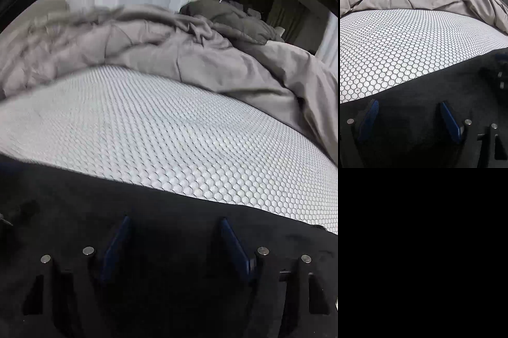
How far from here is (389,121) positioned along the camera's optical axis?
11.7cm

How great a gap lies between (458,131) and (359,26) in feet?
1.075

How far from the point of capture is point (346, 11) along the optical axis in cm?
22.5

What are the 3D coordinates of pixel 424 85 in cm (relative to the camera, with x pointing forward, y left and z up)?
(15.3, -0.1, -0.2)

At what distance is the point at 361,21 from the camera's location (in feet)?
0.726

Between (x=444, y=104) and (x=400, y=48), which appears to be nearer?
(x=444, y=104)

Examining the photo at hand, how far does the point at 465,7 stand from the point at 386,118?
54.3 cm

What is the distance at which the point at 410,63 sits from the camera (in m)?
0.166

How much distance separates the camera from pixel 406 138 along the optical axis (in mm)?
112

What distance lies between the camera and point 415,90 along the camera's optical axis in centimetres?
14.6

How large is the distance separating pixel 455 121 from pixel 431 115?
0.151 ft

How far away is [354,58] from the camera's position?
14.8 centimetres

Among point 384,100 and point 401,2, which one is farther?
point 401,2

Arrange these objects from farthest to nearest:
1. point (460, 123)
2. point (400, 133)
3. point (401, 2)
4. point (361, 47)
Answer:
point (401, 2) > point (361, 47) > point (400, 133) > point (460, 123)

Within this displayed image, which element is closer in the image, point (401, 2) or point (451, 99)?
point (451, 99)

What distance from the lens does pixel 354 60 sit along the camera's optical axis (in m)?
0.147

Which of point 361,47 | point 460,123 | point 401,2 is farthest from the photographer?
point 401,2

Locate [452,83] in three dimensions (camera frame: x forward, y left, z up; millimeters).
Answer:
(165, -49, 0)

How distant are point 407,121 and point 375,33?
21.1cm

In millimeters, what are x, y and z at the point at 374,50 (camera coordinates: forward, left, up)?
(167, 94, 64)

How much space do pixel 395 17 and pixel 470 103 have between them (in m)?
0.308

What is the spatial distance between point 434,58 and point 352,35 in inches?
8.29

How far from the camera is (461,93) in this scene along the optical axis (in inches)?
6.16
